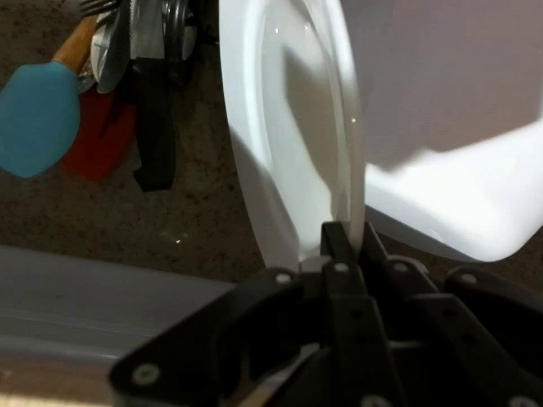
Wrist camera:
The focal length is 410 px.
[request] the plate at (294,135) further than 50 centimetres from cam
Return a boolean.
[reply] false
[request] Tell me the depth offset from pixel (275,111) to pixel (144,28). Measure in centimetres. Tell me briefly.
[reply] Looks like 13.9 centimetres.
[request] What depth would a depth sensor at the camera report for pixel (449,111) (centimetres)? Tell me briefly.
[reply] Around 23.7 centimetres.
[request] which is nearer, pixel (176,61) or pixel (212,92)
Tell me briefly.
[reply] Closer: pixel (176,61)
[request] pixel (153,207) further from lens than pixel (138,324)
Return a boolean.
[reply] true
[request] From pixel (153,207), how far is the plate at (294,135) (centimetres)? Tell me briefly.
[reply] roughly 27.3 centimetres
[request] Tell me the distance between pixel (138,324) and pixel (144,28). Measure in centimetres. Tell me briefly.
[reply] Estimated: 25.7 centimetres.
